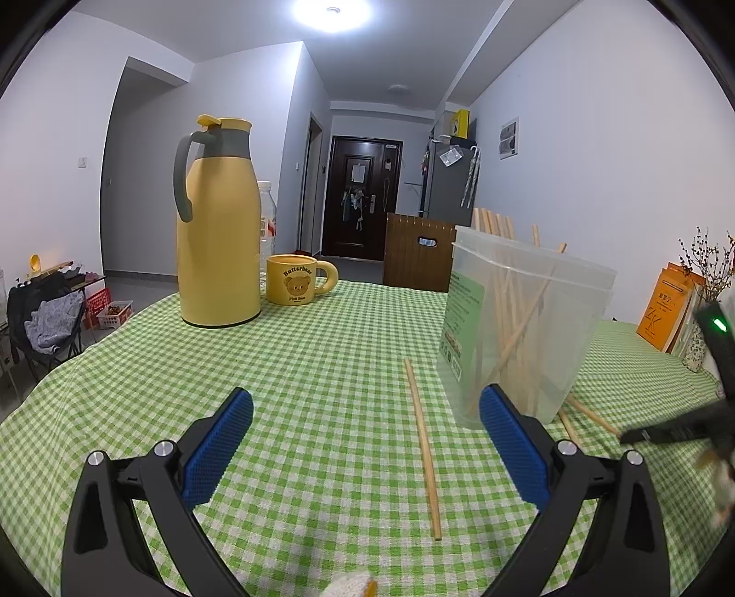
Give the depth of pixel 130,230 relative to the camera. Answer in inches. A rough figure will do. 101 in or so.
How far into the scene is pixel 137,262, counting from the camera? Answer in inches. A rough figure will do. Estimated at 107 in.
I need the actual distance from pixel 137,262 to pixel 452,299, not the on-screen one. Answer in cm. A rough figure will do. Somewhere around 389 cm.
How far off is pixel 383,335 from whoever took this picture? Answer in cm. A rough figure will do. 43 cm.
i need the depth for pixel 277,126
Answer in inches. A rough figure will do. It's roughly 86 in from the lens.
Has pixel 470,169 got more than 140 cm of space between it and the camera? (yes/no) yes
